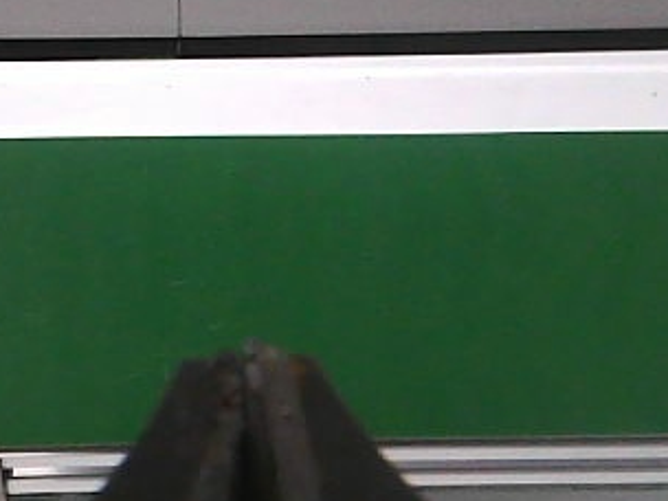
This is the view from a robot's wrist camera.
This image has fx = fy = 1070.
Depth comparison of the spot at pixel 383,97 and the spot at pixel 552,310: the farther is the spot at pixel 383,97.
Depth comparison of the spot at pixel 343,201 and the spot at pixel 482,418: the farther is the spot at pixel 343,201.
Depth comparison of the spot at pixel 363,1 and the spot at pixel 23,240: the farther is the spot at pixel 363,1.
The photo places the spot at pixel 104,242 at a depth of 382 mm.
